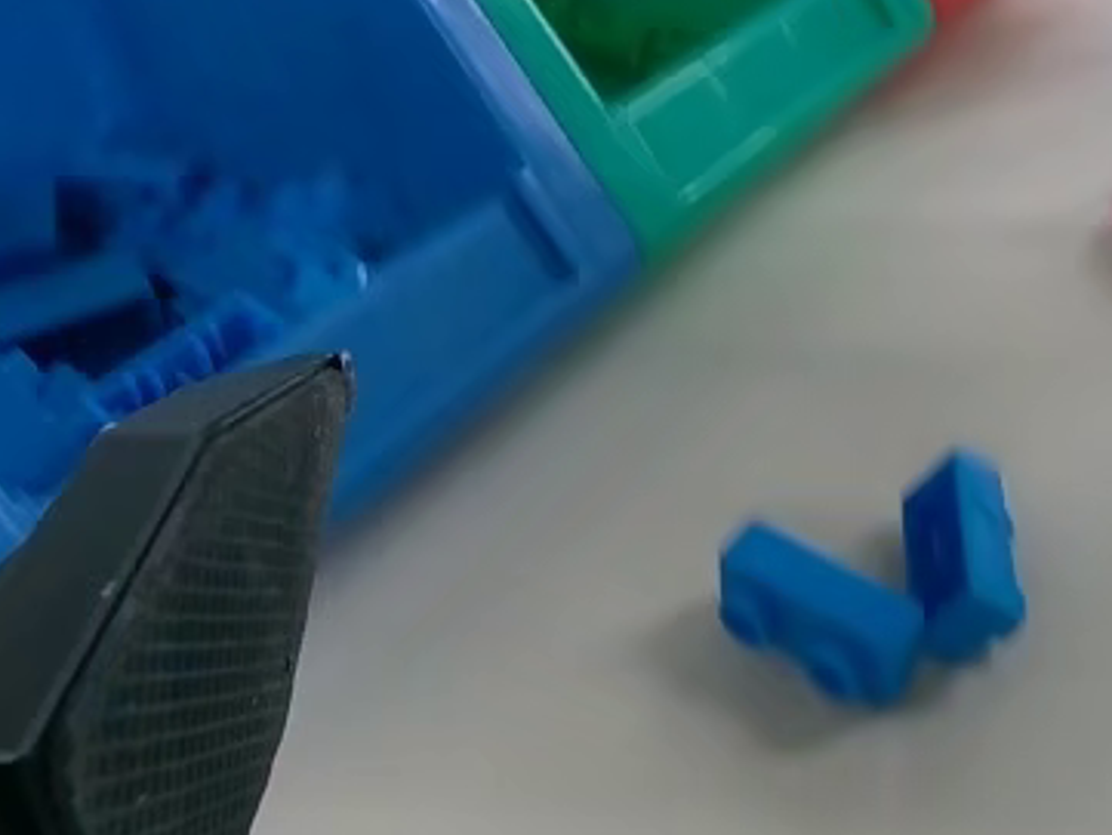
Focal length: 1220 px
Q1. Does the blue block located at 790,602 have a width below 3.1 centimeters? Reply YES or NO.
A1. YES

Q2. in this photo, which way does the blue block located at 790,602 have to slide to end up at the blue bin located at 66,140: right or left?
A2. left

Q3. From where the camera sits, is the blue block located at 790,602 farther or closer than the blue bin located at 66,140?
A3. closer

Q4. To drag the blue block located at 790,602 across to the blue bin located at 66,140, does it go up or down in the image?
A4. up

